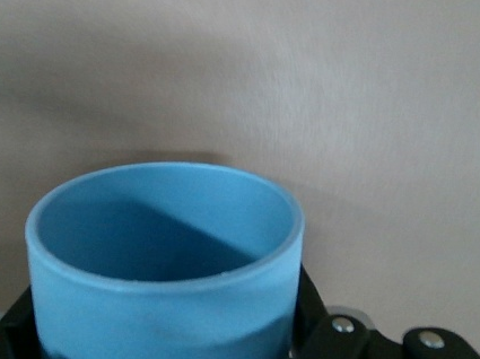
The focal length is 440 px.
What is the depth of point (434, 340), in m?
0.100
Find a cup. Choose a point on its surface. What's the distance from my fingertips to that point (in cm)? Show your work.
Where the fingertips would meet: at (175, 276), depth ~ 16.4 cm
Cup: at (167, 262), depth ~ 16.1 cm
Forward = object depth - fingertip depth = 16.1 - 16.4 = -0.3 cm
Right of the fingertips ~ -0.3 cm
Down from the fingertips ~ -0.6 cm
Straight-line distance = sqrt(forward**2 + right**2 + down**2) = sqrt((-0.3)**2 + (-0.3)**2 + (-0.6)**2) = 0.7 cm
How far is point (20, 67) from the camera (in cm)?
16.8
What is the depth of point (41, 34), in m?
0.167
